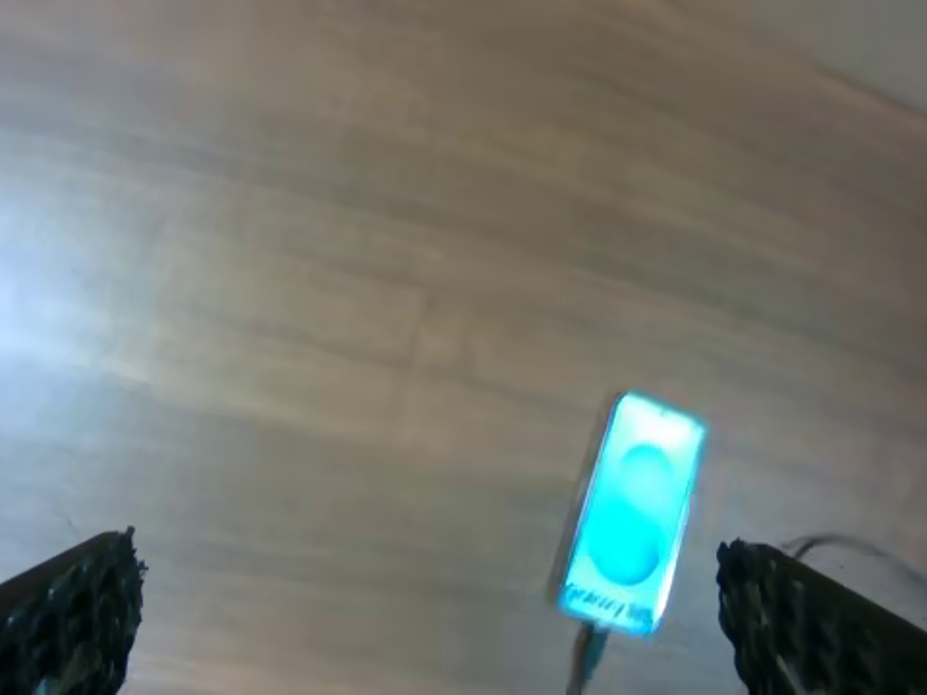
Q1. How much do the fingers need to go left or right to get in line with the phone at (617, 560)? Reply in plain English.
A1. 4.4 inches to the right, more or less.

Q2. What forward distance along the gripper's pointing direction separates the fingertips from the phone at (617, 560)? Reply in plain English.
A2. The phone at (617, 560): 9.2 inches.

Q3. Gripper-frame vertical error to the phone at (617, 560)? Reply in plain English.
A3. Go 9.1 inches down.

